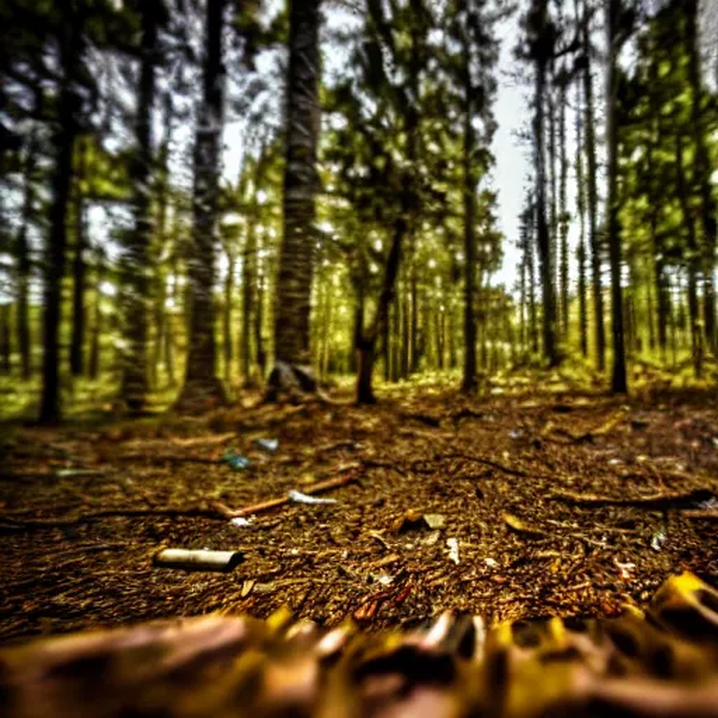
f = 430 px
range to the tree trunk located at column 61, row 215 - 4.15 meters
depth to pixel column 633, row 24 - 4.54 meters
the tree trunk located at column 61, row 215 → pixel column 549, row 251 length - 4.88 meters
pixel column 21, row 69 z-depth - 3.83 meters
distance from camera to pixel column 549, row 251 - 4.51 meters
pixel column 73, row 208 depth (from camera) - 4.17 meters
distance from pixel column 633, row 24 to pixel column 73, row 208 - 6.03 meters
